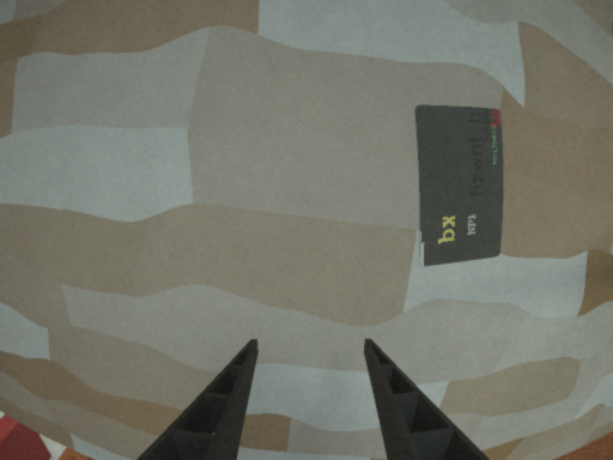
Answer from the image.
### Figure out the depth difference between the spot at pixel [505, 459] and the closer spot at pixel [64, 247]
Roughly is fine.
56 millimetres

### Say the depth of the spot at pixel [360, 379]. Roughly is fine.
180 millimetres

### What depth would a depth sensor at the camera report for the card at [459, 183]? Roughly is fine.
153 millimetres

